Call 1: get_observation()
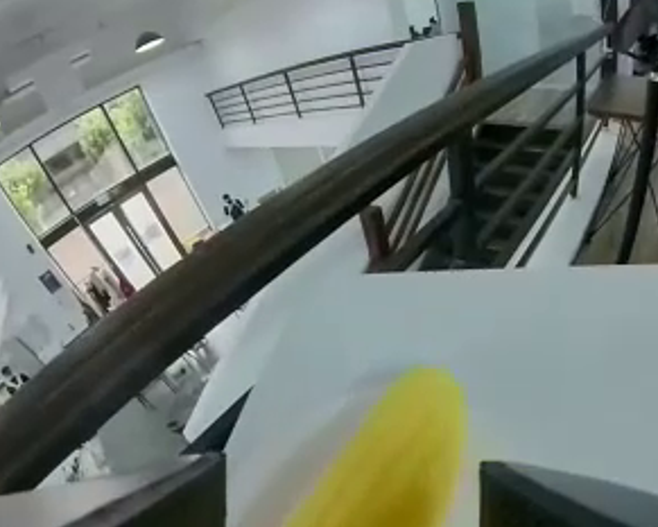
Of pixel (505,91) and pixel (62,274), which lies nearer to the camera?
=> pixel (505,91)
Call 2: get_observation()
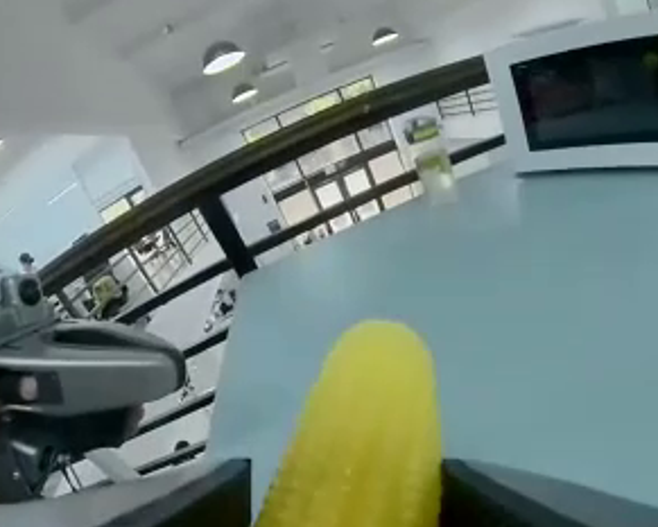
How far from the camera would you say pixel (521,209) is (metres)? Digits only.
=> 0.49
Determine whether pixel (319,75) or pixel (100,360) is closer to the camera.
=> pixel (100,360)
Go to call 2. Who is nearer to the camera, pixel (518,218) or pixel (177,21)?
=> pixel (518,218)
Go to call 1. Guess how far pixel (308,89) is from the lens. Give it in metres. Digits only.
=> 4.85
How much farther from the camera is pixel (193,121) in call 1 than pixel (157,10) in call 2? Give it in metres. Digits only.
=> 3.37
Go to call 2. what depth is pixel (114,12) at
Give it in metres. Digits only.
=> 3.25
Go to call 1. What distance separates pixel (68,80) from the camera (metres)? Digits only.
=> 4.56
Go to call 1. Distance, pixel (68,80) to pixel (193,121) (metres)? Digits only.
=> 2.75
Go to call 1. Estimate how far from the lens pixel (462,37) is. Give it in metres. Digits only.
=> 3.01
